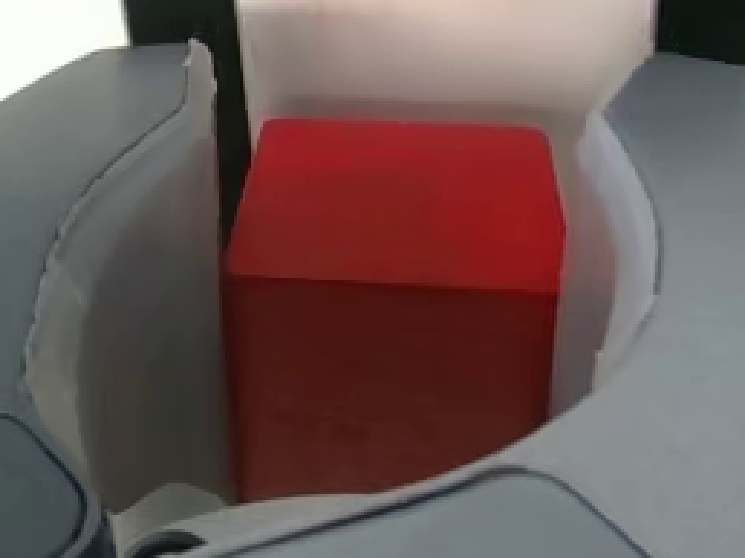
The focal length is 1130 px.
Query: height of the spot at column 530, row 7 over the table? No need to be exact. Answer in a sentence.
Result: Its height is 0 mm.
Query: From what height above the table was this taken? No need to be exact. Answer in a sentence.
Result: It's 162 mm up.
